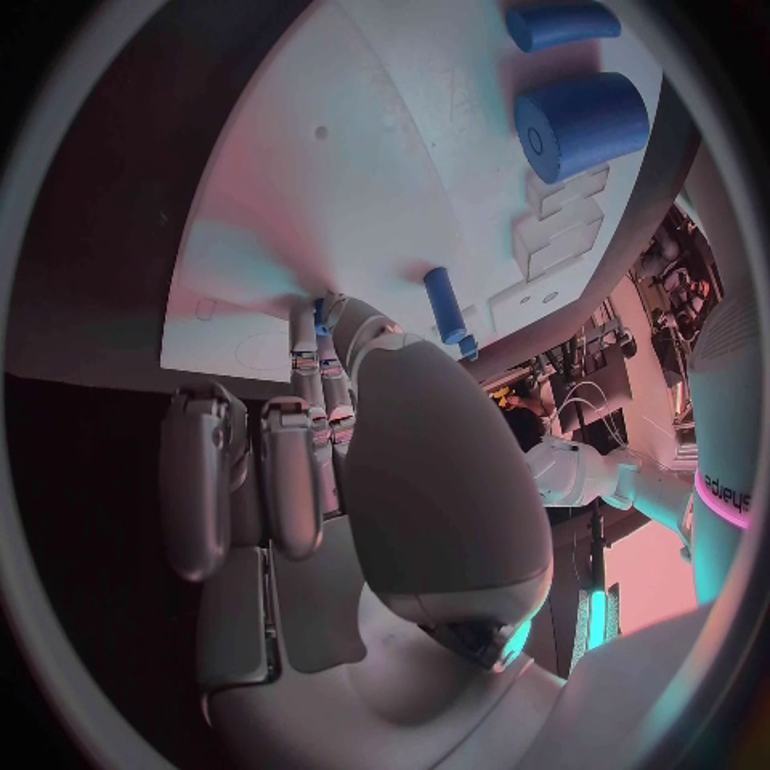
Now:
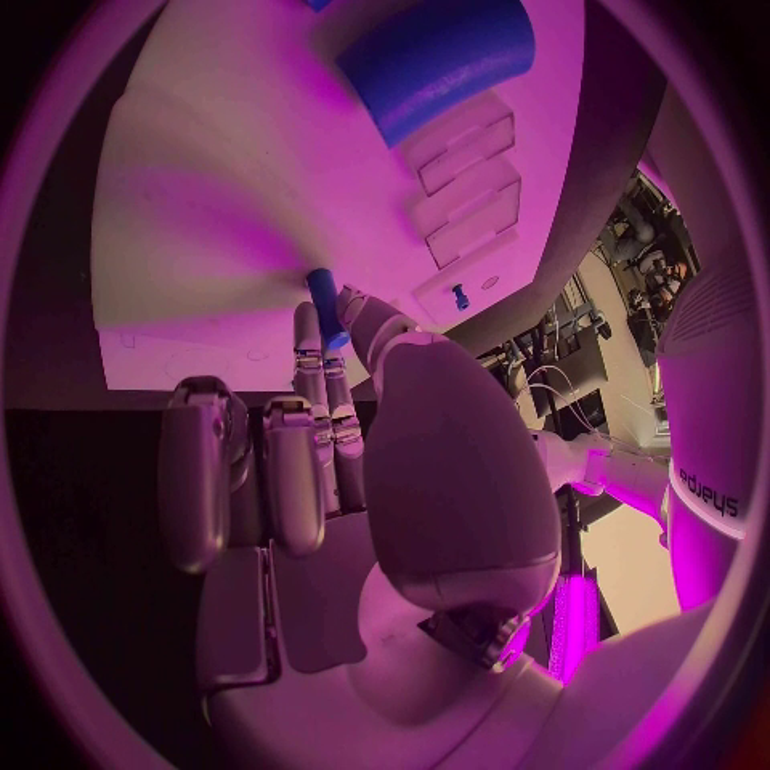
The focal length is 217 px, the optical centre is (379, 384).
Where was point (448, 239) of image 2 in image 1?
[541, 257]
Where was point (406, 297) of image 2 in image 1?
[482, 304]
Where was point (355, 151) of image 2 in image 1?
[497, 168]
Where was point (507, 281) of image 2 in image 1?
[561, 297]
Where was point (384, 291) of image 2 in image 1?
[465, 297]
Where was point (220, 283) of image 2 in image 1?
[337, 260]
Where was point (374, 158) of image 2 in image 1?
[508, 178]
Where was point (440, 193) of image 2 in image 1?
[548, 219]
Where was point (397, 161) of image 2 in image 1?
[521, 184]
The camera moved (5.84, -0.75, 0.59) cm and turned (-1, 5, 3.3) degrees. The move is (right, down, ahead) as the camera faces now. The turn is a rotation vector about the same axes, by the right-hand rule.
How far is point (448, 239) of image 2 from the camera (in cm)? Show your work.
In image 1: (541, 257)
Lens distortion: too large to triangulate
Depth ≈ 12.2 cm
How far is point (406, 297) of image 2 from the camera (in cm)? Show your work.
In image 1: (482, 304)
Lens distortion: too large to triangulate
Depth ≈ 20.4 cm
